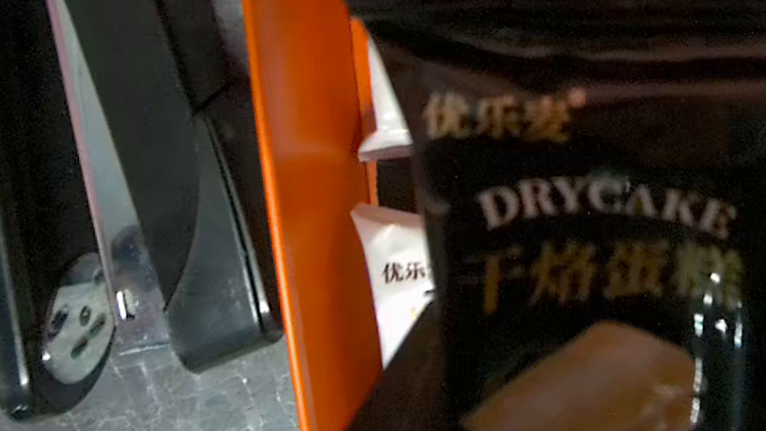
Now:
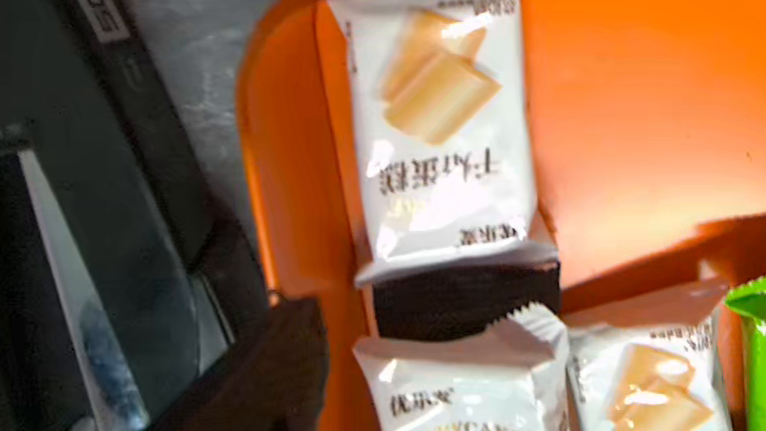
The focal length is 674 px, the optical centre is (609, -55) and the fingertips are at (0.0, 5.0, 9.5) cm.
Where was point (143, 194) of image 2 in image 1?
[156, 32]
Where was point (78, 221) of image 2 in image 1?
[91, 47]
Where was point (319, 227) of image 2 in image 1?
[323, 89]
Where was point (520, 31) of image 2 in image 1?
out of view
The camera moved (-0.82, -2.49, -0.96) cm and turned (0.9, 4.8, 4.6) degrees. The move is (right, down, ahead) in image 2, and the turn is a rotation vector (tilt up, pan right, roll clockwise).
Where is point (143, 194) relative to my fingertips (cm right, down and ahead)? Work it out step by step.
Same point in image 1: (156, 32)
Lens distortion: small, but non-square pixels can throw off triangulation
Estimated depth ~ 15.7 cm
Right of the camera ~ -10.9 cm
Down from the camera ~ 5.4 cm
Offset = (right, down, depth) - fingertips = (-10.9, 5.4, 15.7) - (0.0, 5.0, 9.5) = (-10.9, 0.4, 6.2) cm
Between the fingers? no
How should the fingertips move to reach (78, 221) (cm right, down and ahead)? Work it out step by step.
Same point in image 1: (91, 47)
Lens distortion: small, but non-square pixels can throw off triangulation
Estimated depth ~ 15.5 cm
Right of the camera ~ -12.2 cm
Down from the camera ~ 6.0 cm
Offset = (right, down, depth) - fingertips = (-12.2, 6.0, 15.5) - (0.0, 5.0, 9.5) = (-12.2, 1.0, 6.0) cm
Between the fingers? no
